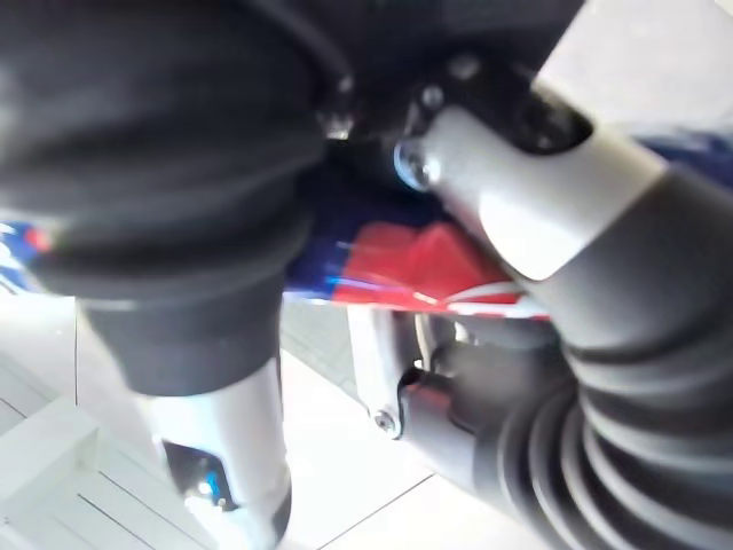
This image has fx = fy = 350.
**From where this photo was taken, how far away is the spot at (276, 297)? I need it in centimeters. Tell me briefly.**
The spot at (276, 297) sits 6.8 centimeters from the camera.

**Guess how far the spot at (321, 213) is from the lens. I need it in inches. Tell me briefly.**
The camera is separated from the spot at (321, 213) by 3.0 inches.

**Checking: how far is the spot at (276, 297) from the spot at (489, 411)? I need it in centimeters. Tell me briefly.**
Taking depth into account, the spot at (276, 297) and the spot at (489, 411) are 6.0 centimeters apart.

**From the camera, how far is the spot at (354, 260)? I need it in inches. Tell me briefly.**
Seen from the camera, the spot at (354, 260) lies at a depth of 2.9 inches.

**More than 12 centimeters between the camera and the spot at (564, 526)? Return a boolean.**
false

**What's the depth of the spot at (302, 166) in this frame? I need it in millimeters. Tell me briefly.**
The camera sees the spot at (302, 166) at a depth of 57 millimeters.

